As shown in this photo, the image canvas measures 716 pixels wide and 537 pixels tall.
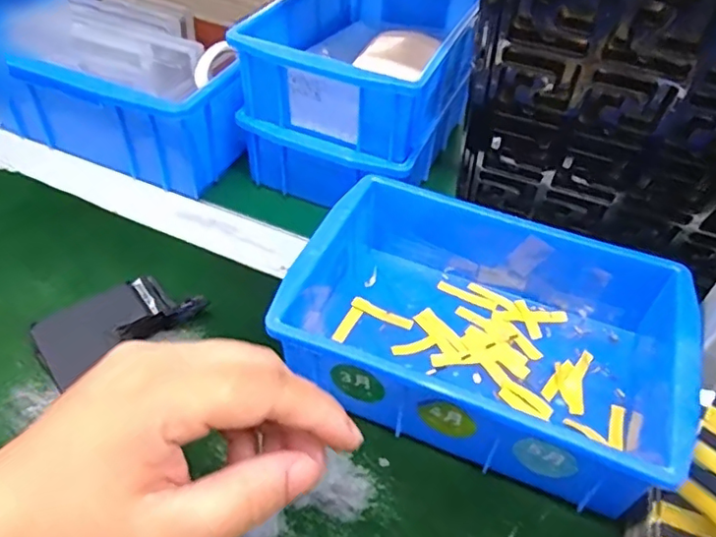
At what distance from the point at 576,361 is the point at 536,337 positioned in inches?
1.04

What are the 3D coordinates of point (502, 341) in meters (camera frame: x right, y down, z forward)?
(0.085, 0.043, 0.345)

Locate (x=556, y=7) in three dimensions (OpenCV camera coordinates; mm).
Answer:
(91, -120, 261)

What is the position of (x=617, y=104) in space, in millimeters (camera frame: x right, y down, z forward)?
(135, -85, 296)

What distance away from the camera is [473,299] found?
0.371 metres

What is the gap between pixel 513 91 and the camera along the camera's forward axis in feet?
1.043

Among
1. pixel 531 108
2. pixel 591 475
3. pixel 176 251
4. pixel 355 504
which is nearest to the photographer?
pixel 591 475

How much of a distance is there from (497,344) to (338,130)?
172mm

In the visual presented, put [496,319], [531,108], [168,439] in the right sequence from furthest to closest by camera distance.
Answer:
[496,319]
[531,108]
[168,439]

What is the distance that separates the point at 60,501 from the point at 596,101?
0.956ft

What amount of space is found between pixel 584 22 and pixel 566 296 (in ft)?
0.543

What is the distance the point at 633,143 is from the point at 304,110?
0.204 meters

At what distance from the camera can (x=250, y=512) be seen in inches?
7.37

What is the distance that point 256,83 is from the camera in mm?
384

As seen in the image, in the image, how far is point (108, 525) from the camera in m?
0.170

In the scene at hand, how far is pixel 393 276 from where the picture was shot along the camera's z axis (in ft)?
1.255

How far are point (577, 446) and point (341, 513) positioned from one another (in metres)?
0.115

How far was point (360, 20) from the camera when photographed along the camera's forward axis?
1.647 feet

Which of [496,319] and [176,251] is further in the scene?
[176,251]

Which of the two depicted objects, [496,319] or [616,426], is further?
[496,319]

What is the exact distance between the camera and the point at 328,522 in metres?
0.282

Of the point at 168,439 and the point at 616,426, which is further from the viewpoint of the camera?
the point at 616,426

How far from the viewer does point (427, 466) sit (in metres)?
0.302
